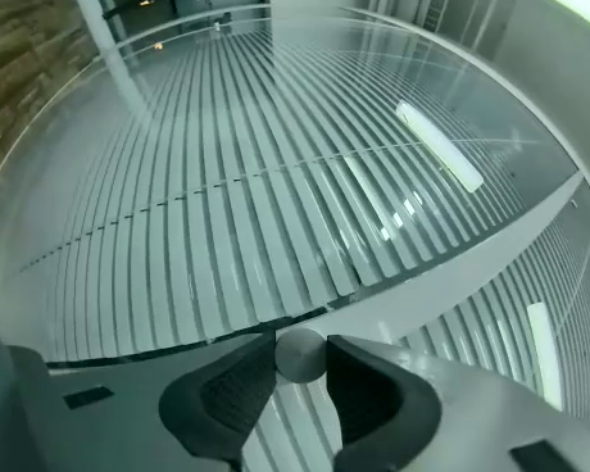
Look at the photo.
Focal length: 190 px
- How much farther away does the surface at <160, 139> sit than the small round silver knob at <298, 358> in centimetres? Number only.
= 13.3
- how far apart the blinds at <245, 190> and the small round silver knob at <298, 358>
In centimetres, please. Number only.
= 16.2
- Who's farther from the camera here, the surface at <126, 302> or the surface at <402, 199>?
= surface at <402, 199>
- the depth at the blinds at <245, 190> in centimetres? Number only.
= 19.7
